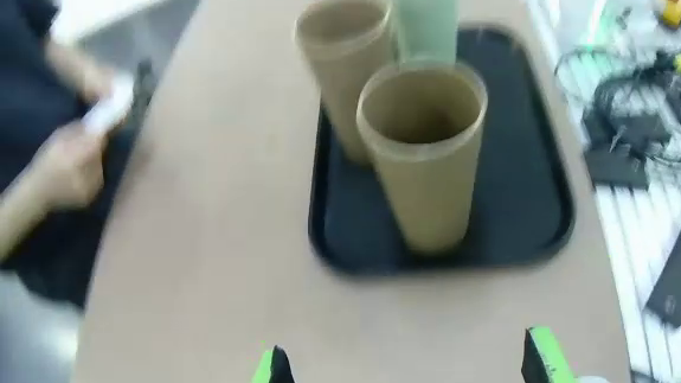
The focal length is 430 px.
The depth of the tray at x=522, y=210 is 40.6 cm.
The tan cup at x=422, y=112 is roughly 7.6 cm across.
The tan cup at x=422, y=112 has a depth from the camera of 33.1 cm.
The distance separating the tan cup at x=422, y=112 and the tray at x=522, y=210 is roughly 15.2 cm.
